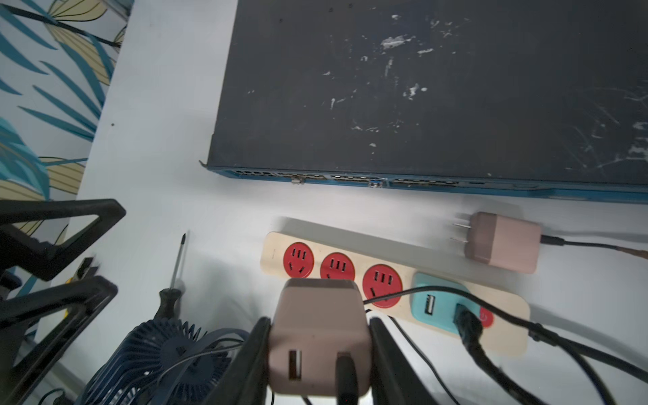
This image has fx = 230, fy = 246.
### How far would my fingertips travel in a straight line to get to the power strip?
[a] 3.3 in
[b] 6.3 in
b

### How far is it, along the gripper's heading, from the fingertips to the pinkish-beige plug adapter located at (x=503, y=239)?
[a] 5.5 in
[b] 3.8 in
b

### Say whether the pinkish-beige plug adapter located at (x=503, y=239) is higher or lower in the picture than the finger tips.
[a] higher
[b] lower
a

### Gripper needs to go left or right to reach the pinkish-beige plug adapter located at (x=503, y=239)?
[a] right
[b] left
a

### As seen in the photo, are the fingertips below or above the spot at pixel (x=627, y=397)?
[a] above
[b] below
a

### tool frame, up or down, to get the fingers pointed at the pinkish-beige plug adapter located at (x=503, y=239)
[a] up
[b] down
b

